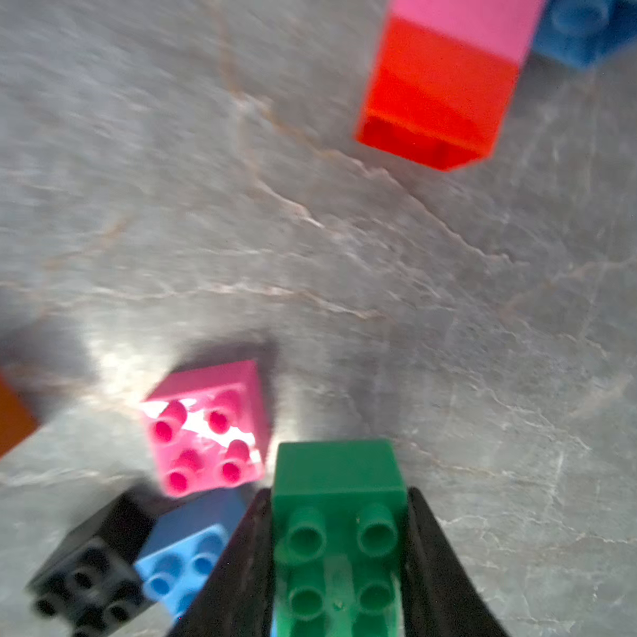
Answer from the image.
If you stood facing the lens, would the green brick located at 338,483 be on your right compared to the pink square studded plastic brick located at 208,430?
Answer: No
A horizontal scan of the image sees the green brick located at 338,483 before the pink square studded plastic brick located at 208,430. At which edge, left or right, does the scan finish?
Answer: Left
